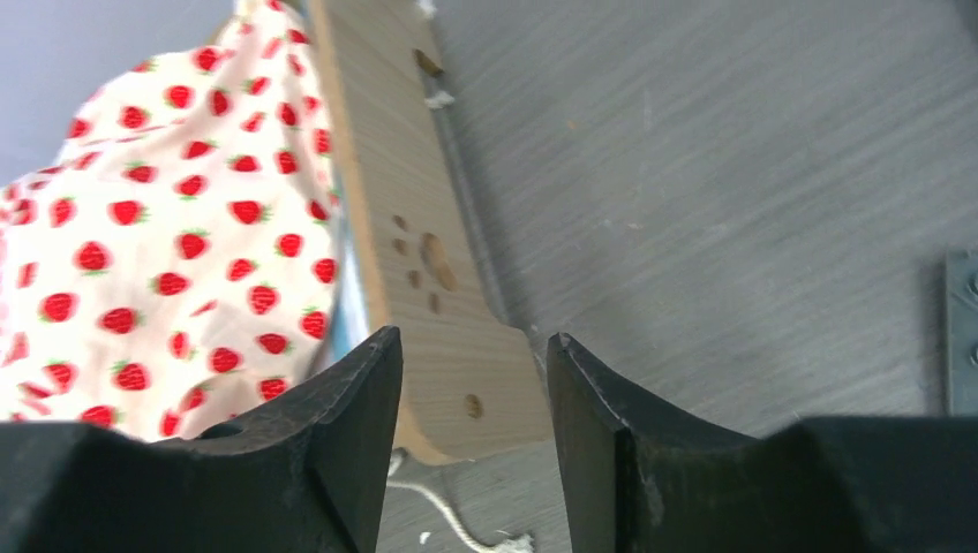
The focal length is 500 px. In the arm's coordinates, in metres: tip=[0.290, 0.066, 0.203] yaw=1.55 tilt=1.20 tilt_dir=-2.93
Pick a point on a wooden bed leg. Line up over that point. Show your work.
Wooden bed leg: at (473, 403)
Where the gripper would land: (631, 379)
Gap right in the image ≈ -0.050 m
Gap up in the image ≈ -0.016 m
Image right, in the arm's axes = (cos(yaw), sin(yaw)) = (cos(1.55), sin(1.55)) = (0.021, 1.000)
Image up, in the arm's axes = (-sin(yaw), cos(yaw)) = (-1.000, 0.021)
Move = gap right × image right + gap up × image up = -0.050 × (0.021, 1.000) + (-0.016) × (-1.000, 0.021) = (0.015, -0.050) m
New position = tip + move = (0.290, 0.066) + (0.015, -0.050) = (0.305, 0.016) m
Distance to move = √(0.015² + (-0.050)²) = 0.052 m
Lined up already (within 0.02 m)? 0.052 ≥ 0.02, so no
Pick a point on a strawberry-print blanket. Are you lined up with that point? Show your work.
Strawberry-print blanket: at (167, 239)
Where the gripper would land: (631, 379)
Gap right in the image ≈ -0.217 m
Gap up in the image ≈ 0.079 m
Image right, in the arm's axes = (cos(yaw), sin(yaw)) = (cos(1.55), sin(1.55)) = (0.021, 1.000)
Image up, in the arm's axes = (-sin(yaw), cos(yaw)) = (-1.000, 0.021)
Move = gap right × image right + gap up × image up = -0.217 × (0.021, 1.000) + 0.079 × (-1.000, 0.021) = (-0.084, -0.215) m
New position = tip + move = (0.290, 0.066) + (-0.084, -0.215) = (0.206, -0.149) m
Distance to move = √((-0.084)² + (-0.215)²) = 0.231 m
Lined up (within 0.02 m)? 0.231 ≥ 0.02, so no
